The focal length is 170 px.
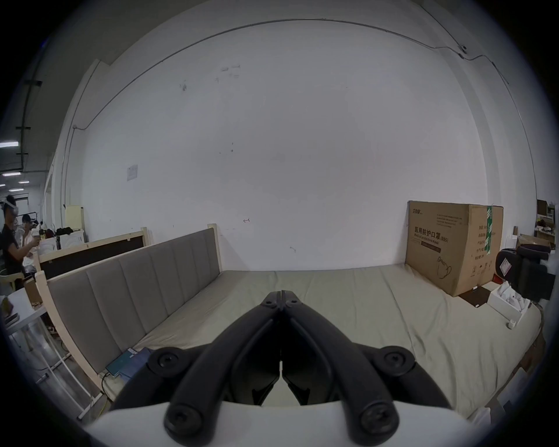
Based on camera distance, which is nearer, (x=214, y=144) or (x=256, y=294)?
(x=256, y=294)

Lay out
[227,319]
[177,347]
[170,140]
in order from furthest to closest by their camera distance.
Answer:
[170,140]
[227,319]
[177,347]

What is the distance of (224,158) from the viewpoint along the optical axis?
1.177 meters

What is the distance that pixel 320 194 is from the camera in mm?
1124

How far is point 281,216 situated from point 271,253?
11.01 inches

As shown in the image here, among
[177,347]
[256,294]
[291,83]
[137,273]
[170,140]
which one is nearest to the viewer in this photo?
[177,347]

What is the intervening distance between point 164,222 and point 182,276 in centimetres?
83.3

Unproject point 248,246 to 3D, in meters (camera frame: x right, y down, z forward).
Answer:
(-0.235, 0.165, 1.230)

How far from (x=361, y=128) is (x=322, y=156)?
399 millimetres

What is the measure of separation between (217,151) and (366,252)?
4.571 feet

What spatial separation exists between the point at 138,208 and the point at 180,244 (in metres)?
1.151

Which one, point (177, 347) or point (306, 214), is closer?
point (177, 347)

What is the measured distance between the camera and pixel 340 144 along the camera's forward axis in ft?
3.477

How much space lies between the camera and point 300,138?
42.99 inches

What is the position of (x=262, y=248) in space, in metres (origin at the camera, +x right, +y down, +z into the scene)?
(-0.129, 0.178, 1.219)

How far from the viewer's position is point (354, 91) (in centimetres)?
97.1

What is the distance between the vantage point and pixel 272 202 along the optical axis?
117.1cm

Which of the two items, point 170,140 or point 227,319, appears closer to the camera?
point 227,319

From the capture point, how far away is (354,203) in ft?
3.606

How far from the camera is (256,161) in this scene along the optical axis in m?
1.152

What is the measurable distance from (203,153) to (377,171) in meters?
1.362

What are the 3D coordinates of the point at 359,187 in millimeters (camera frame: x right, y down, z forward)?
(569, -261, 1081)

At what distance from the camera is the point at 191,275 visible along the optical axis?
853 mm
